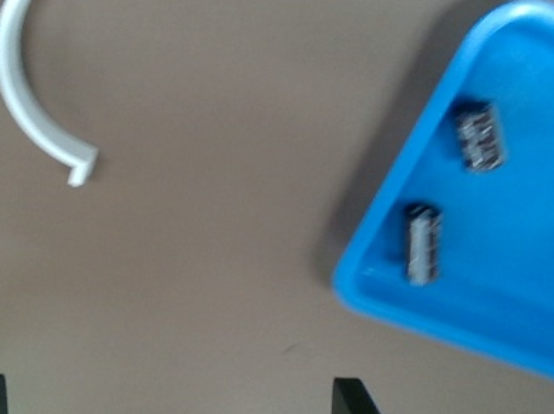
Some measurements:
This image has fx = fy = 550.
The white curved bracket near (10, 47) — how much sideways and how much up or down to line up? 130 mm left and 150 mm up
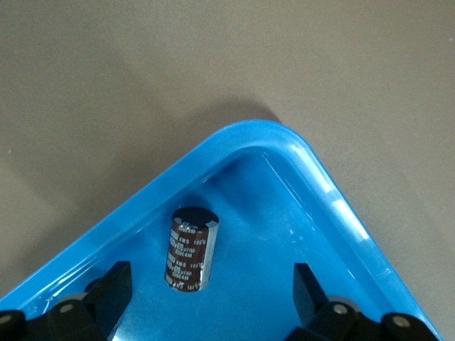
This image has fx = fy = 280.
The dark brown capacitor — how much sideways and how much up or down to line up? 12 mm left and 18 mm up
